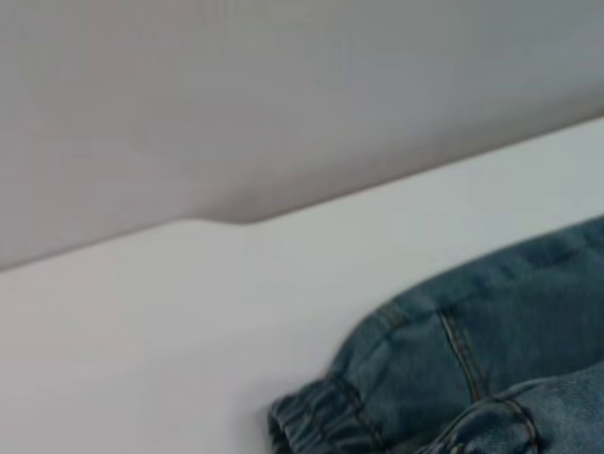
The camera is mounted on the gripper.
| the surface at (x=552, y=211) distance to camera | 15.7 in |
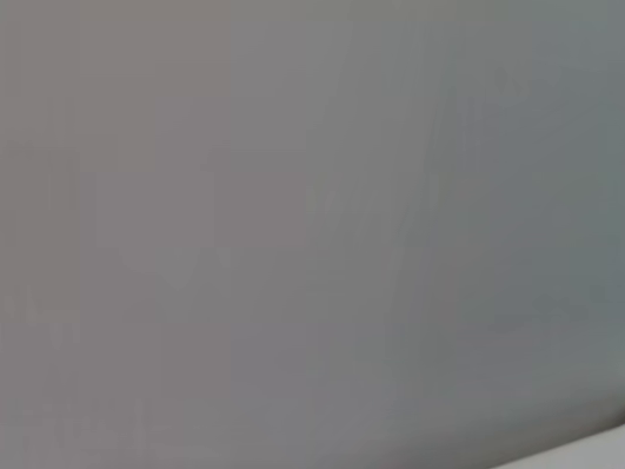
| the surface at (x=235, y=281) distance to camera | 13.3 in |
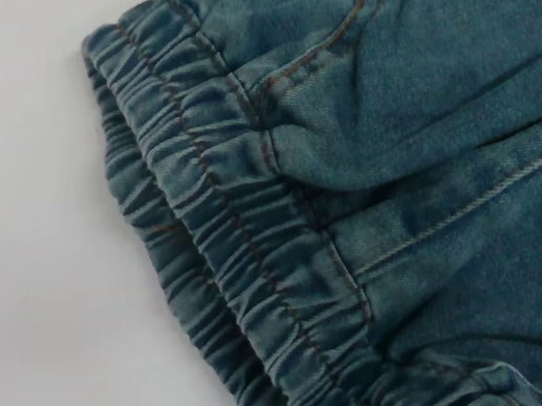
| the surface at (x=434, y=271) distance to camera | 8.2 in |
